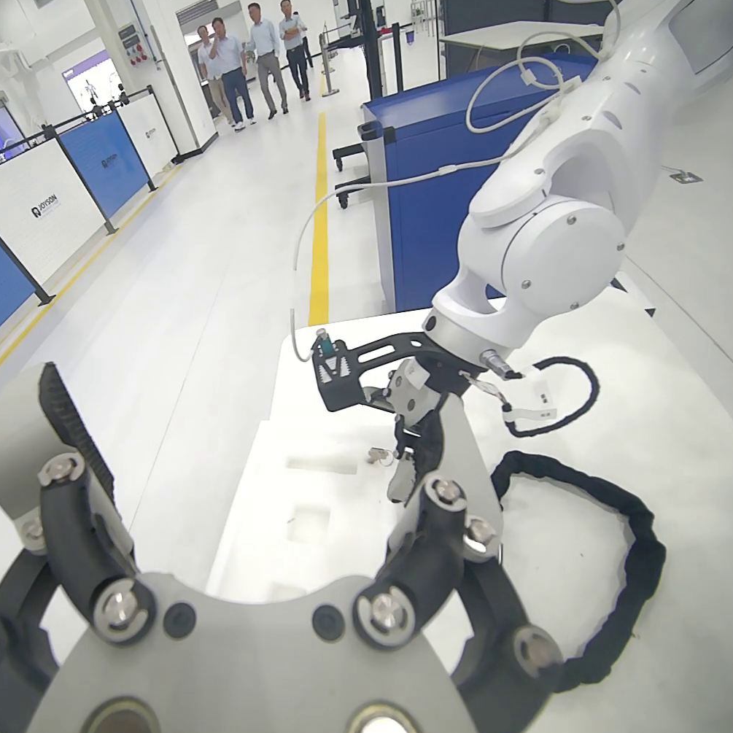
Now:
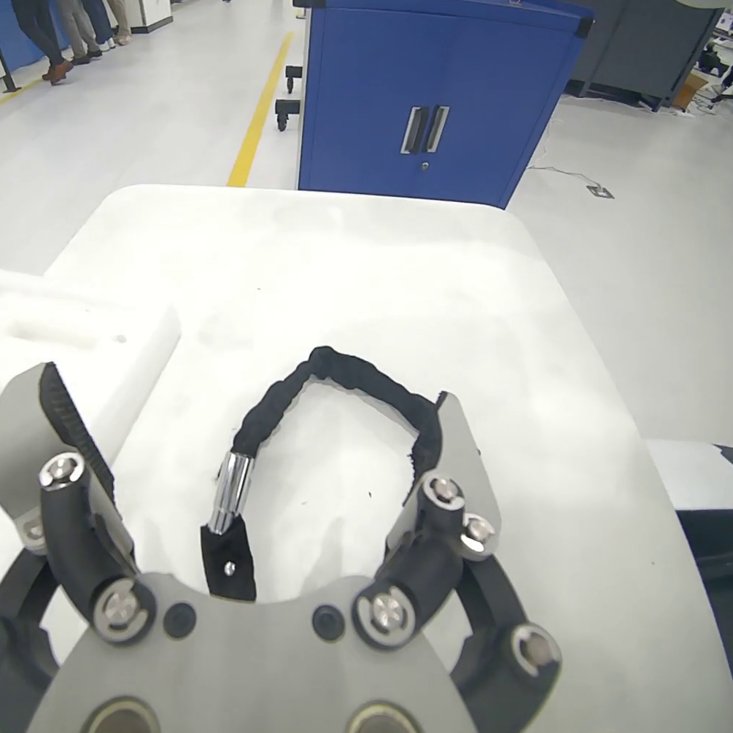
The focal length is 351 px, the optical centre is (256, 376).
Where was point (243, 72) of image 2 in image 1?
[293, 164]
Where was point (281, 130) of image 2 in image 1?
[344, 208]
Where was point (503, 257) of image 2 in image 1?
[624, 337]
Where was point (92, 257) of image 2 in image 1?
[297, 400]
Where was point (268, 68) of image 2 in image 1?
[314, 154]
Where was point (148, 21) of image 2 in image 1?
[200, 143]
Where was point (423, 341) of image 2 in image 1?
[582, 430]
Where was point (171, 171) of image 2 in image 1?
[259, 271]
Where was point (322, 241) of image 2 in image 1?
hidden
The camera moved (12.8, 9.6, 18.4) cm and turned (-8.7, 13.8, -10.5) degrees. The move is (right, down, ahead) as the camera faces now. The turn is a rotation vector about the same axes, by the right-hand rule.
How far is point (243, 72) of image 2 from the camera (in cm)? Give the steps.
Same point in image 1: (293, 164)
Lens distortion: too large to triangulate
Depth by eye ≈ 309.6 cm
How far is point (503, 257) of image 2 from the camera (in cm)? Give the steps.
Same point in image 1: (624, 337)
Lens distortion: too large to triangulate
Depth by eye ≈ 41.6 cm
